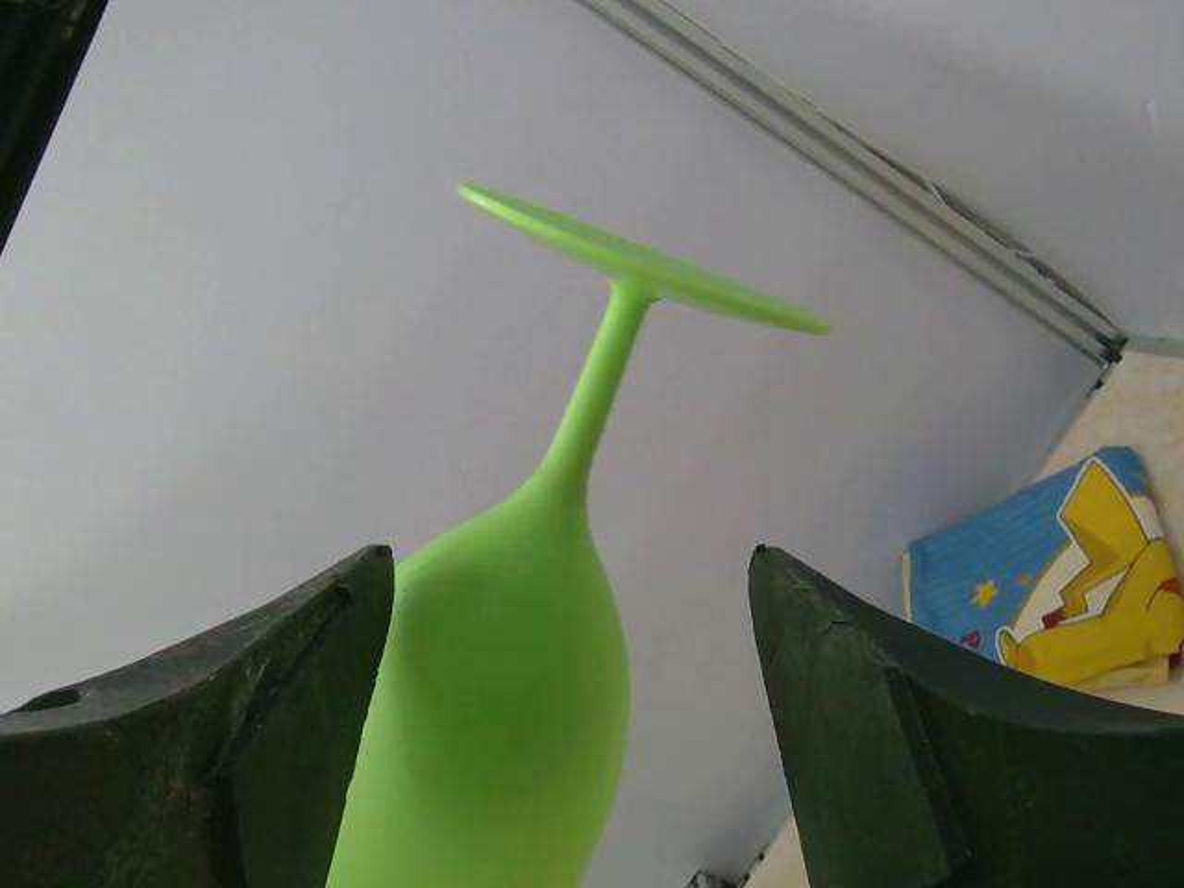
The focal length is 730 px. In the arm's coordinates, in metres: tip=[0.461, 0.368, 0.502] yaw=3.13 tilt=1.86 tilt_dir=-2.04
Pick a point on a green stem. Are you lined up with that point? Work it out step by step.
Green stem: at (565, 470)
Where the gripper would land, going straight down: (573, 548)
Error right in the image ≈ 0.010 m
Error up in the image ≈ 0.012 m
Image right, in the arm's axes = (cos(yaw), sin(yaw)) = (cos(3.13), sin(3.13)) = (-1.000, 0.012)
Image up, in the arm's axes = (-sin(yaw), cos(yaw)) = (-0.012, -1.000)
Move = error right × image right + error up × image up = 0.010 × (-1.000, 0.012) + 0.012 × (-0.012, -1.000) = (-0.010, -0.012) m
New position = tip + move = (0.461, 0.368) + (-0.010, -0.012) = (0.451, 0.356) m
Distance to move = √((-0.010)² + (-0.012)²) = 0.016 m
Lined up (within 0.02 m)? 0.016 < 0.02, so yes
